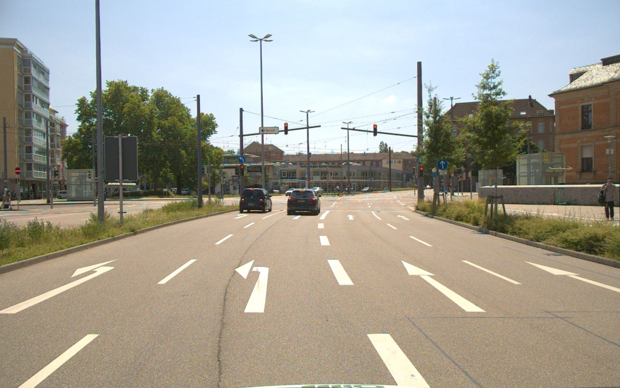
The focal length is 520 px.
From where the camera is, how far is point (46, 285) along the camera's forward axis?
27.5 feet

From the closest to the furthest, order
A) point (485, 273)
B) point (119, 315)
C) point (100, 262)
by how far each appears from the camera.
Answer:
1. point (119, 315)
2. point (485, 273)
3. point (100, 262)

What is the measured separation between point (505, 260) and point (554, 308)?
4895 millimetres

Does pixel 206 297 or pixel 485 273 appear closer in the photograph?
pixel 206 297

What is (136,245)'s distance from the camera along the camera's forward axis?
14050 mm

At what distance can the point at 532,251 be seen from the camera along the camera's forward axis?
1356 cm

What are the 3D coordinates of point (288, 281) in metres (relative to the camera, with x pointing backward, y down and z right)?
(-8.94, 1.47, -0.46)

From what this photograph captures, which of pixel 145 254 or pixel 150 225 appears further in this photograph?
pixel 150 225

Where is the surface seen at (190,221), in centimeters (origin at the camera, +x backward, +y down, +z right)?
(-2348, 130, -563)

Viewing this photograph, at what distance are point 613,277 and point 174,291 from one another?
25.3 feet

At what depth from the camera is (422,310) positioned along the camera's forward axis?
6.75 m

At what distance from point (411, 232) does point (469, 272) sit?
29.2ft

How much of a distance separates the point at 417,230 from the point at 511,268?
9.01 meters

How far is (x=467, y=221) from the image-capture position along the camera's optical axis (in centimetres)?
2265

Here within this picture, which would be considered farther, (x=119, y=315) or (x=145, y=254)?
(x=145, y=254)

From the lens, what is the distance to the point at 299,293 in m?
7.88

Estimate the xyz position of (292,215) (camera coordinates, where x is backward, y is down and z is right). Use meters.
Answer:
(-28.90, 1.32, -1.26)

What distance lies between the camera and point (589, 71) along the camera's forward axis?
185 ft

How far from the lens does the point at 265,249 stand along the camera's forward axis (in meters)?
13.3

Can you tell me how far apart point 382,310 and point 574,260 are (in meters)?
7.17

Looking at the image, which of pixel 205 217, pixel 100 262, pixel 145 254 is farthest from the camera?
pixel 205 217

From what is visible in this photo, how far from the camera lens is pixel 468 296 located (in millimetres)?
7772

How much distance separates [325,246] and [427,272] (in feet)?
15.2
